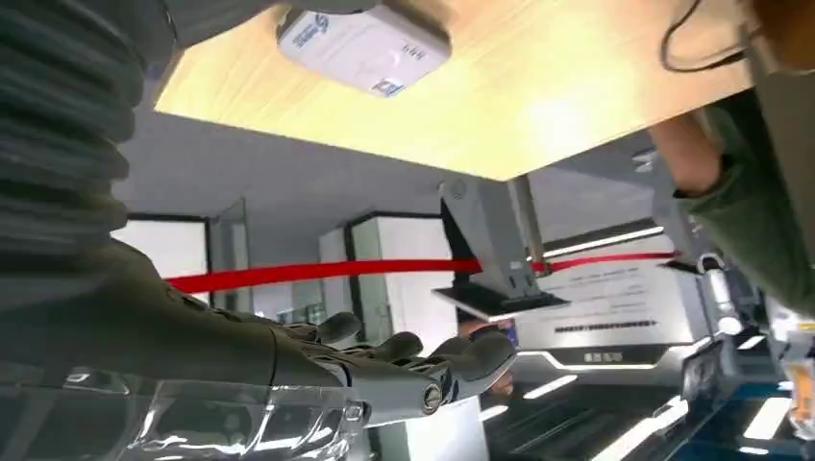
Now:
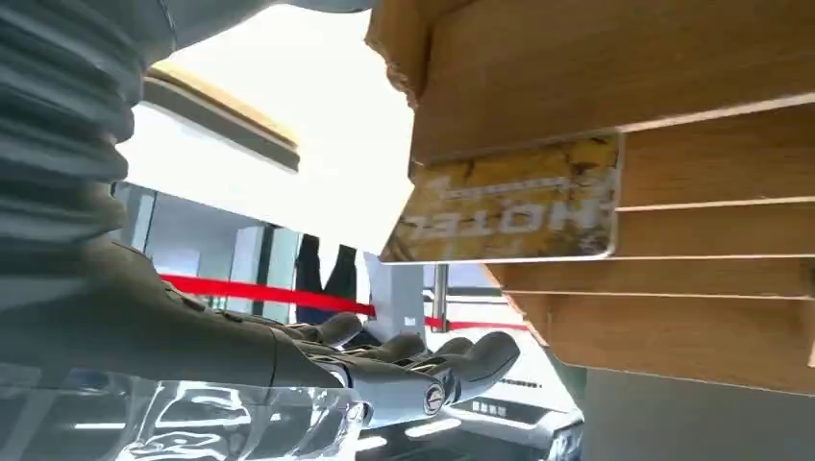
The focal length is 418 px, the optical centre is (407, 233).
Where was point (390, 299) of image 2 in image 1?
[492, 247]
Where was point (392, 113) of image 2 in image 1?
out of view
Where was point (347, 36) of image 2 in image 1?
out of view
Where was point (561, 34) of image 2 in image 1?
out of view
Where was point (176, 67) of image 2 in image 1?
out of view
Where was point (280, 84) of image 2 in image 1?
out of view
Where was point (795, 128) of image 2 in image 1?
out of view
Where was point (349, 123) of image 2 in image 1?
out of view
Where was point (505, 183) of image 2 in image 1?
out of view
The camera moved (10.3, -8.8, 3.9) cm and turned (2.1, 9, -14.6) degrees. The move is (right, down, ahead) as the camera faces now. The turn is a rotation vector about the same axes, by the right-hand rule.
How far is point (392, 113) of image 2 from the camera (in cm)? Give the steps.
In image 1: out of view, so can't triangulate
Depth by eye ≈ 26.2 cm
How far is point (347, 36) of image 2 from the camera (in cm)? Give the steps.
In image 1: out of view, so can't triangulate
Depth by eye ≈ 19.7 cm
